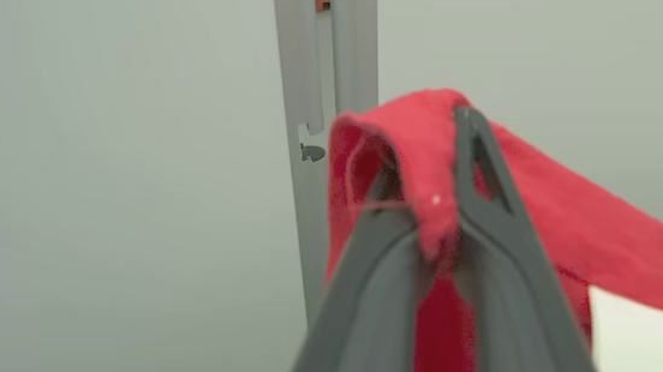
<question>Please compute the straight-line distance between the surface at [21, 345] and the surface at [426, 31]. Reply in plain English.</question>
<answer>They're about 42.2 cm apart.</answer>
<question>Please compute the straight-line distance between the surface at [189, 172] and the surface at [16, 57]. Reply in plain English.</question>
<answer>They're about 14.7 cm apart.</answer>
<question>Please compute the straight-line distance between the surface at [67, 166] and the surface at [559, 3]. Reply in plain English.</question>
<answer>They're about 43.3 cm apart.</answer>
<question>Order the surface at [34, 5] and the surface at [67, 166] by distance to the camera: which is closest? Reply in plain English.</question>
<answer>The surface at [34, 5], it seems.</answer>
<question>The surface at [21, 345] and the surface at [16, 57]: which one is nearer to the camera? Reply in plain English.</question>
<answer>It's the surface at [16, 57].</answer>
